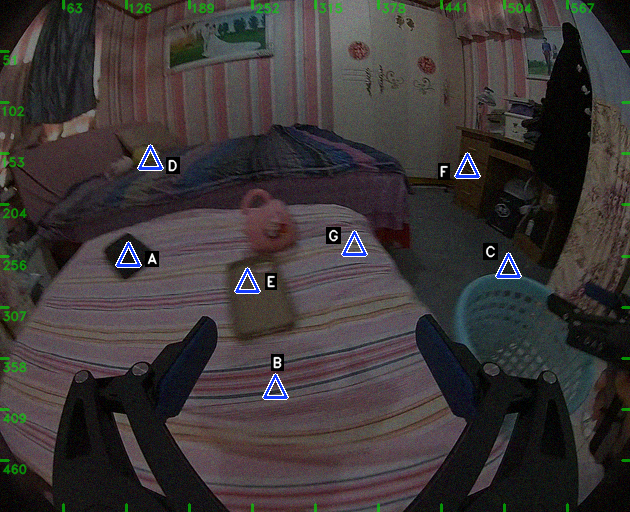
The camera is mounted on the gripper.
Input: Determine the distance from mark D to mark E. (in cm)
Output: Approximately 189.1 cm
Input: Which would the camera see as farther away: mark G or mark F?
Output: Mark F
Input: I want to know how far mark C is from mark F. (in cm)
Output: Approximately 101.5 cm
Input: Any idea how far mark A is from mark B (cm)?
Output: Approximately 38.3 cm
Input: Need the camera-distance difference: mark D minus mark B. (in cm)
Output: Approximately 133.0 cm
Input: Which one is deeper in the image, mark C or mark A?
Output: Mark C
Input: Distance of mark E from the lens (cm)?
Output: Approximately 32.6 cm
